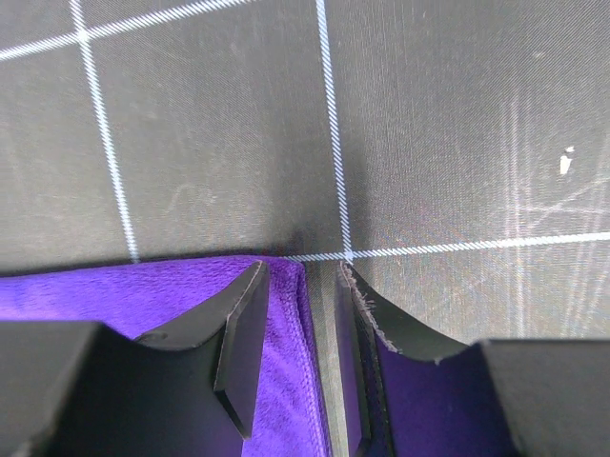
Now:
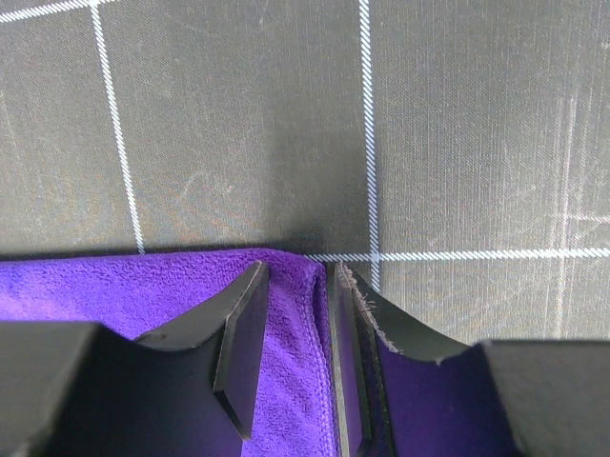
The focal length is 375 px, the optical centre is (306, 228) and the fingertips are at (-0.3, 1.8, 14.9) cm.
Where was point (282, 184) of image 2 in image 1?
[261, 192]
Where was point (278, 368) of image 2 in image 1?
[266, 364]
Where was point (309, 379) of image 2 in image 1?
[294, 373]
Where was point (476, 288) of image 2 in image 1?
[442, 279]
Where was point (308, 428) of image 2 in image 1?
[297, 420]
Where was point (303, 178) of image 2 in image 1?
[279, 186]
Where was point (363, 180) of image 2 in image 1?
[333, 185]
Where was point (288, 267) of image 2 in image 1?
[271, 268]
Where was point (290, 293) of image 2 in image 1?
[274, 292]
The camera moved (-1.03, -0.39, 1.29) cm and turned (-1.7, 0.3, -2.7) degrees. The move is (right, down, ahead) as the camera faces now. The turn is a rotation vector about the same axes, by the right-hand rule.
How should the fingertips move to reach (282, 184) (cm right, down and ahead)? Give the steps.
Match in image 1: (261, 192)
Lens distortion: small
With the camera's turn undone = (261, 192) rotated by (1.7, -0.3, 2.7) degrees = (261, 179)
Shift in x = 261 − 282 = -21 px
Pixels from centre = 261 − 306 = -45 px
Depth = (focal length × move right − pixels from centre × move ahead) ÷ shift = (375 × (-1.03) − (-45) × 1.29) ÷ (-21) = (-386.25 − (-58.05)) ÷ (-21) = -328.2 ÷ (-21) = 15.6 cm
Right of the camera = (x − centre x) × depth ÷ focal length = (282 − 306) × 15.6 ÷ 375 = -1.0 cm
Down from the camera = (y − centre y) × depth ÷ focal length = (184 − 228) × 15.6 ÷ 375 = -1.8 cm
From the fingertips = (right, down, depth) − fingertips = (-1.0, -1.8, 15.6) − (-0.3, 1.8, 14.9) = (-0.7, -3.6, 0.7) cm
If I closed now, would that point be between the fingertips? no
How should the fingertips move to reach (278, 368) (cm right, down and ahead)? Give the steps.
Match in image 1: (266, 364)
Lens distortion: small
With the camera's turn undone = (266, 364) rotated by (1.7, -0.3, 2.7) degrees = (258, 350)
Shift in x = 258 − 278 = -20 px
Pixels from centre = 258 − 306 = -48 px
Depth = (focal length × move right − pixels from centre × move ahead) ÷ shift = (375 × (-1.03) − (-48) × 1.29) ÷ (-20) = (-386.25 − (-61.92)) ÷ (-20) = -324.33 ÷ (-20) = 16.2 cm
Right of the camera = (x − centre x) × depth ÷ focal length = (278 − 306) × 16.2 ÷ 375 = -1.2 cm
Down from the camera = (y − centre y) × depth ÷ focal length = (368 − 228) × 16.2 ÷ 375 = 6.0 cm
From the fingertips = (right, down, depth) − fingertips = (-1.2, 6.0, 16.2) − (-0.3, 1.8, 14.9) = (-0.9, 4.2, 1.3) cm
If I closed now, would that point be between the fingertips? no
